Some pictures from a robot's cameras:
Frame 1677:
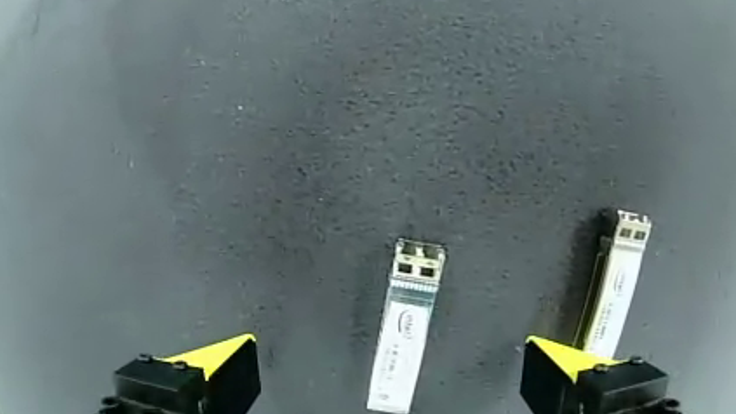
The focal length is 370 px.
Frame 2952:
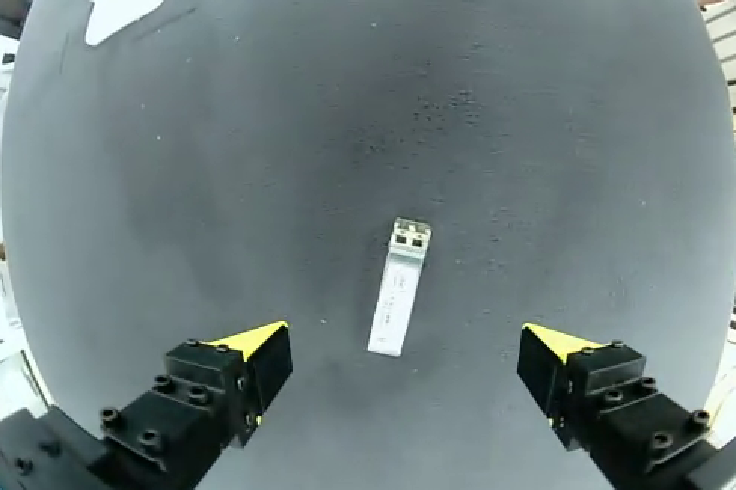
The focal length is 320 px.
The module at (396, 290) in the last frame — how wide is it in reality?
The true width of the module at (396, 290) in the last frame is 14 millimeters.

